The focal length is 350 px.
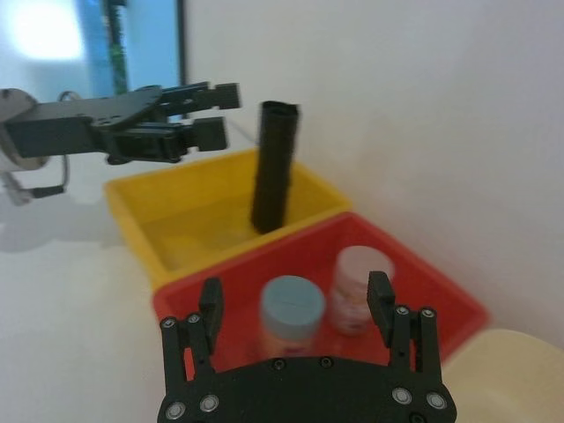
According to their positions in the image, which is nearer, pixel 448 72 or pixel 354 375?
pixel 354 375

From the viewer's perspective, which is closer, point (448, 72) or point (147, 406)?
point (147, 406)

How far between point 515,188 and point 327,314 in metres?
0.21

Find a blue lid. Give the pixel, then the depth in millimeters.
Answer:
(291,307), 269 millimeters

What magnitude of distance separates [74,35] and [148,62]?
38.2 centimetres

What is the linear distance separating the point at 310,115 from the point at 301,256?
0.23 metres

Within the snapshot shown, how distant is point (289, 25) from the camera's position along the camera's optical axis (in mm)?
492

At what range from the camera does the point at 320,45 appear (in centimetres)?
45.4

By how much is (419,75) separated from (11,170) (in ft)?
1.21

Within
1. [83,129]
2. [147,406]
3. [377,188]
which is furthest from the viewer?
[377,188]

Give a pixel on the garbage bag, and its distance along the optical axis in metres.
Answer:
(274,167), 0.381 metres

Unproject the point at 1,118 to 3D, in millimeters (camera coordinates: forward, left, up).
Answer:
(219, 180, 60)

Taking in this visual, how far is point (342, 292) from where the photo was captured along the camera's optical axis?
1.021ft

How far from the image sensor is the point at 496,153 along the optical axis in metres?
0.32

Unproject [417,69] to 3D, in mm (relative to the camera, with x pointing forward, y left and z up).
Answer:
(357, -139, 148)

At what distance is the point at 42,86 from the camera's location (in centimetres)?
116.1

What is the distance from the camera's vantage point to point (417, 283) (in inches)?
13.66

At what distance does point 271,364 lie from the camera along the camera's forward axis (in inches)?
4.39

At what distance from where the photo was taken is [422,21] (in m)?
0.34
